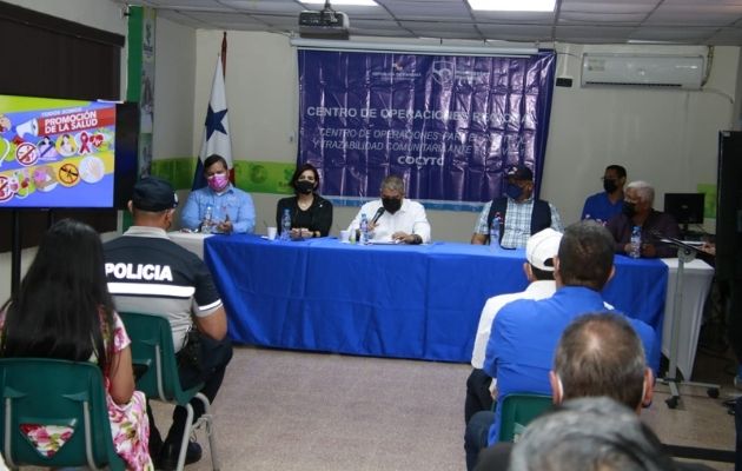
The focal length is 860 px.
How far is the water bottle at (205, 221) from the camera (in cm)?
628.9
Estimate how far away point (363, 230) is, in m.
6.027
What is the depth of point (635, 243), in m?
5.768
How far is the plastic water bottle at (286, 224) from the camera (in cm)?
617.6
